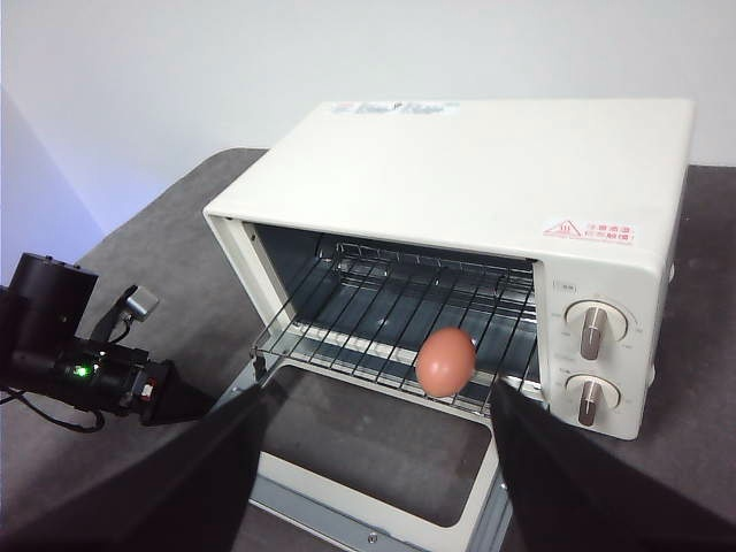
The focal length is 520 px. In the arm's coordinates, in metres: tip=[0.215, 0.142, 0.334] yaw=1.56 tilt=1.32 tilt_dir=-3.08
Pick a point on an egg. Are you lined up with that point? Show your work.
Egg: pixel (446, 361)
Where the gripper would land if it went straight down: below the picture
Error right in the picture ≈ 0.000 m
Error up in the picture ≈ 0.196 m
Picture right, in the arm's axes = (cos(yaw), sin(yaw)) = (cos(1.56), sin(1.56)) = (0.011, 1.000)
Picture up, in the arm's axes = (-sin(yaw), cos(yaw)) = (-1.000, 0.011)
Move = error right * picture right + error up * picture up = 0.000 * (0.011, 1.000) + 0.196 * (-1.000, 0.011) = (-0.196, 0.002) m
New position = tip + move = (0.215, 0.142) + (-0.196, 0.002) = (0.019, 0.144) m
Length of the move = sqrt((-0.196)^2 + 0.002^2) = 0.196 m
Lined up (within 0.02 m)? 0.196 >= 0.02, so no
